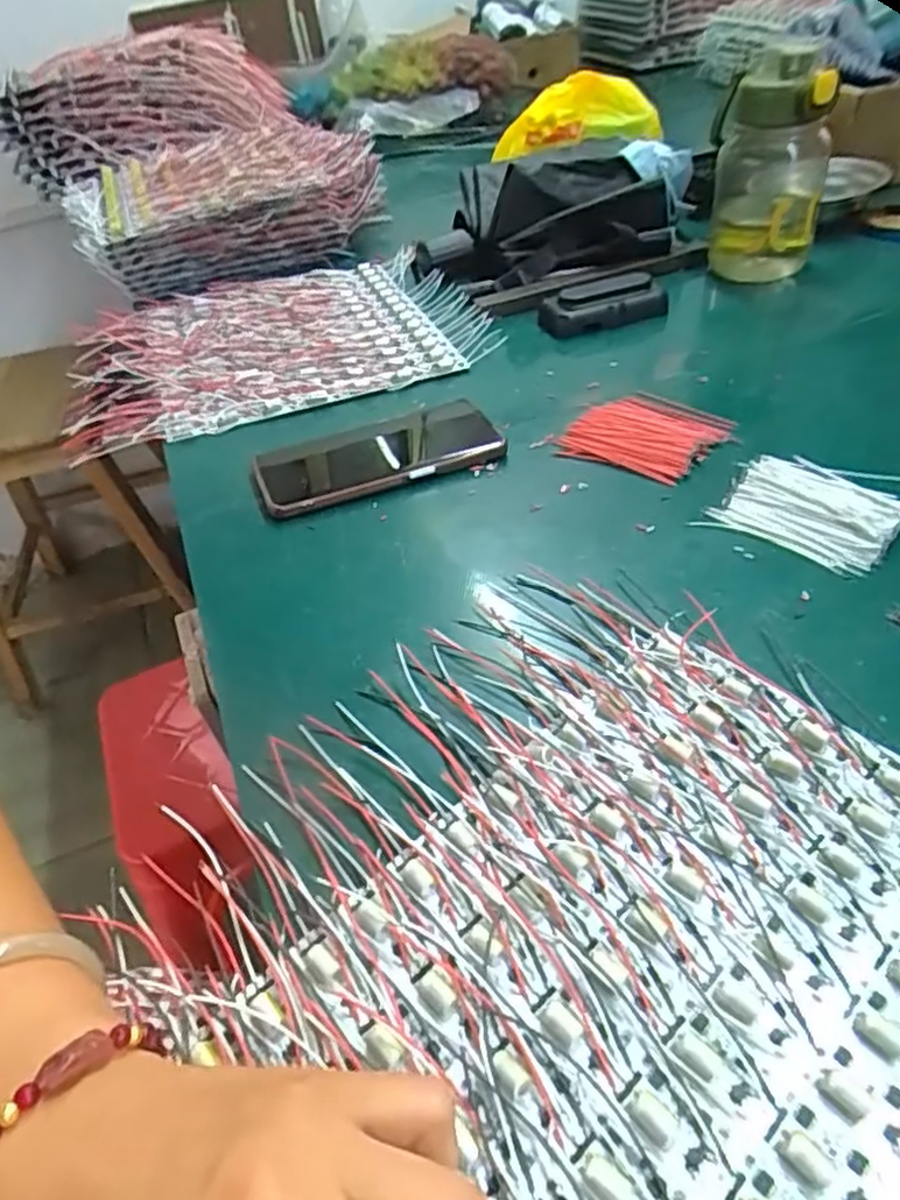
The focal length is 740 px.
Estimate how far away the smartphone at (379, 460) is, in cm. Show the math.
Opposite edges: (256, 493), (494, 426)
Physical size parallel to the image plane ≈ 16.9 cm
Apparent size = √((494 - 256)² + (493 - 426)²) = 247 px
Depth = focal length × physical size / apparent size = 740 × 16.9 / 247 = 50.6 cm
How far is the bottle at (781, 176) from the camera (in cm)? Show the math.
Opposite edges: (797, 38), (748, 285)
Physical size parallel to the image plane ≈ 21.2 cm
Apparent size = √((797 - 748)² + (285 - 38)²) = 252 px
Depth = focal length × physical size / apparent size = 740 × 21.2 / 252 = 62.3 cm
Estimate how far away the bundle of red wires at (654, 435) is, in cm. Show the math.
Opposite edges: (554, 444), (732, 424)
Physical size parallel to the image plane ≈ 11.9 cm
Apparent size = √((732 - 554)² + (444 - 424)²) = 179 px
Depth = focal length × physical size / apparent size = 740 × 11.9 / 179 = 49.2 cm
